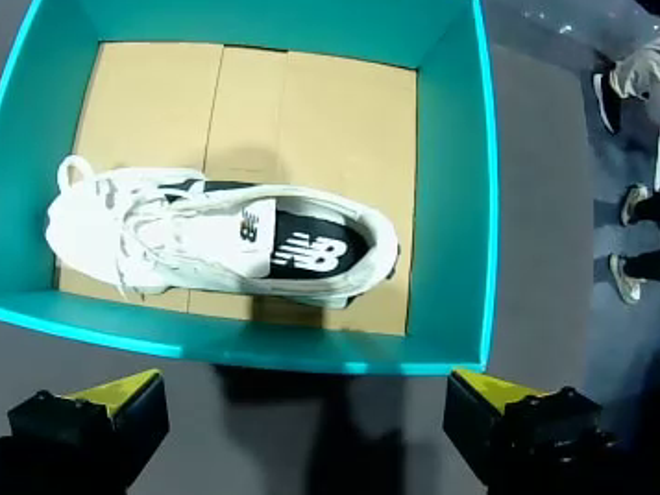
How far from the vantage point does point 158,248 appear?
256mm

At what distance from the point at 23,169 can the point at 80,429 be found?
0.291 m

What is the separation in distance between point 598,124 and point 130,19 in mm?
1886

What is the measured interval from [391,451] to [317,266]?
0.723 feet

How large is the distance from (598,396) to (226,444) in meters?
1.734

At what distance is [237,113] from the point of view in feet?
1.187

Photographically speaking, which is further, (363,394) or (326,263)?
(363,394)

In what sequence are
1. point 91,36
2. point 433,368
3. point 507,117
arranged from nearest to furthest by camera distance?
1. point 433,368
2. point 91,36
3. point 507,117

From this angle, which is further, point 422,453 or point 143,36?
point 422,453

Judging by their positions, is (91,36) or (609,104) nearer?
(91,36)

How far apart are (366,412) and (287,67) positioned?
361 millimetres

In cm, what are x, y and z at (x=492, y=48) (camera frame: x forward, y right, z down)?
(43.9, 21.9, -25.9)

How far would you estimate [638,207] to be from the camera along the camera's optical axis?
138.4cm

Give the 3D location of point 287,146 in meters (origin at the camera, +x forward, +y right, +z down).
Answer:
(0.370, -0.041, -0.098)

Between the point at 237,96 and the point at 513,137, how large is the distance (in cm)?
32.4

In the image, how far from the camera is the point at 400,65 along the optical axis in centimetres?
39.4

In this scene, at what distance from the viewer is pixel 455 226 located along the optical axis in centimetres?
30.5

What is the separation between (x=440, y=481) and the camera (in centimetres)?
37.9

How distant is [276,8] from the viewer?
1.004 feet

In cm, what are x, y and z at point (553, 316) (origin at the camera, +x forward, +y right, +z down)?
(42.5, 27.8, 8.7)

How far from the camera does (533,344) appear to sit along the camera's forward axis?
16.36 inches

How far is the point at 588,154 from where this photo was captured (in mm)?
460

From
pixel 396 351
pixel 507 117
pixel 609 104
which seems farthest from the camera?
pixel 609 104
